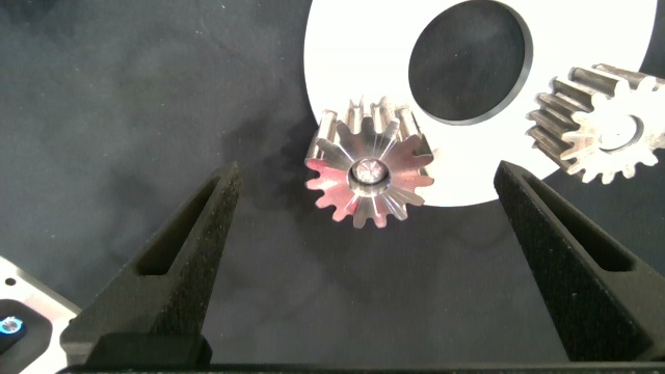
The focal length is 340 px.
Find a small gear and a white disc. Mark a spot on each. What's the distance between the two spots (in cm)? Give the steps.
Small gear: at (596, 131), depth ≈ 12.3 cm
White disc: at (583, 32), depth ≈ 13.2 cm
Gap across the image ≈ 4.0 cm
Depth gap = 13.2 - 12.3 = 0.9 cm
Straight-line distance = √(gap across the image² + depth gap²) = √(4.0² + 0.9²) = 4.1 cm
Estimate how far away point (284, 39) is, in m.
0.143
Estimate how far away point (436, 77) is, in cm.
14.8
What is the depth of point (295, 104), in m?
0.157
